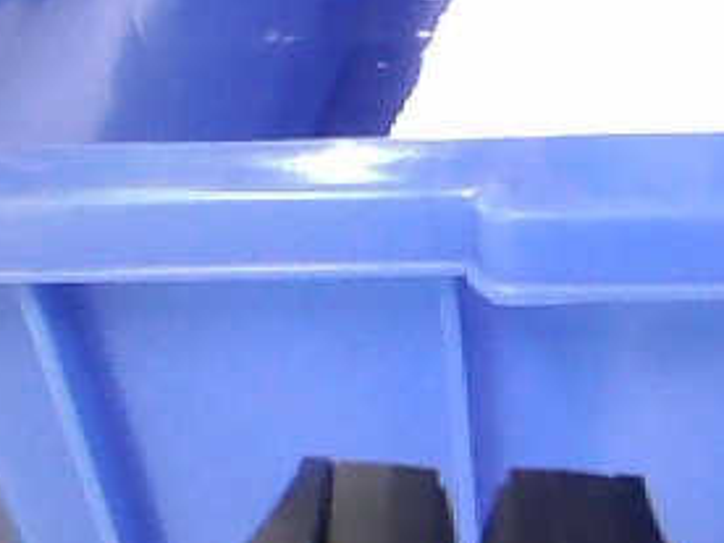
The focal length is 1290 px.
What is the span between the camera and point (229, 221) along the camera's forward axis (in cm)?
18.3

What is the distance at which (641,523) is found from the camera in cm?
10.1

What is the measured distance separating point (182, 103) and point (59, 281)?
177 mm

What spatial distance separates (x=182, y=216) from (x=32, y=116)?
0.304ft

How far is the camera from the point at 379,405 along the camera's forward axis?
0.220 m

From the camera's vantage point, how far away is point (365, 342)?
0.209 metres

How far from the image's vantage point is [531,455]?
0.223 m

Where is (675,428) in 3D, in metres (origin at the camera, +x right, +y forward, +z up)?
(0.053, 0.216, -0.027)

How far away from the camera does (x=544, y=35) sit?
42.7 cm

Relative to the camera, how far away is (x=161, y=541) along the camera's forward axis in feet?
0.826

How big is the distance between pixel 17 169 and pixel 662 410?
109 mm

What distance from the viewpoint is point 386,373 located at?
0.214 m

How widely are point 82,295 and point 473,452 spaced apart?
0.070 metres

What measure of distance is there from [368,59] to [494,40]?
6.50 inches

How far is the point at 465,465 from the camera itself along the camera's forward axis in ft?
0.722

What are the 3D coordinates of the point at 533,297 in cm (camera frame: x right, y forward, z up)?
(2.4, 17.7, -0.4)

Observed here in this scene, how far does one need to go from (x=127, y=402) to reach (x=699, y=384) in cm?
9.8

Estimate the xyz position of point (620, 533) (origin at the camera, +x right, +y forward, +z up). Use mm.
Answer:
(20, 99, -20)
